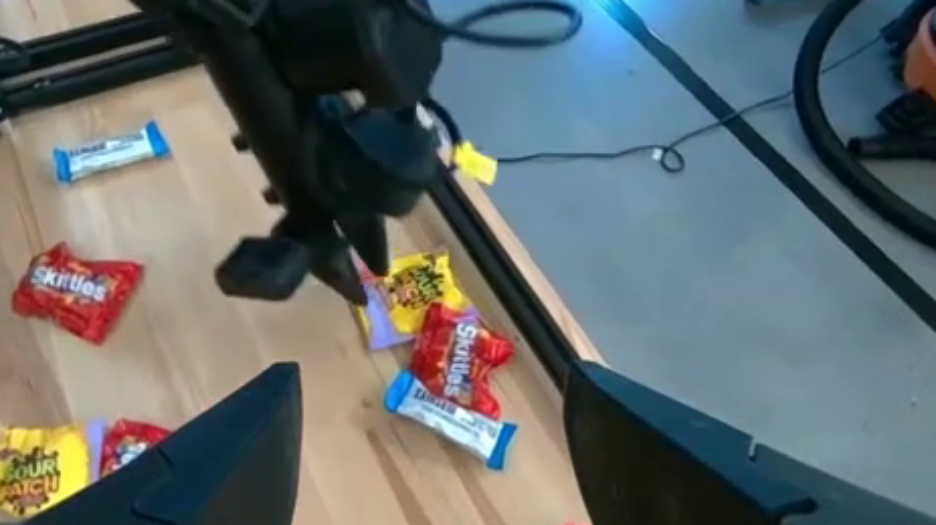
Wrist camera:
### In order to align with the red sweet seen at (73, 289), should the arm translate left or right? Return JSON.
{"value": "left"}

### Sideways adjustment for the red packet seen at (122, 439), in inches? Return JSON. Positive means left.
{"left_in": 7.2}

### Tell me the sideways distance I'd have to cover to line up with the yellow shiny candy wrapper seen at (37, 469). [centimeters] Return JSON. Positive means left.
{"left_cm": 23.1}

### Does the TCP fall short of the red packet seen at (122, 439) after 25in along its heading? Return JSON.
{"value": false}

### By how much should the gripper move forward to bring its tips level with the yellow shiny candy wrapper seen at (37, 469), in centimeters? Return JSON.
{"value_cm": 25.1}

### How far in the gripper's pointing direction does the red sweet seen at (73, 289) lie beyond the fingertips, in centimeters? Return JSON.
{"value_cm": 35.5}

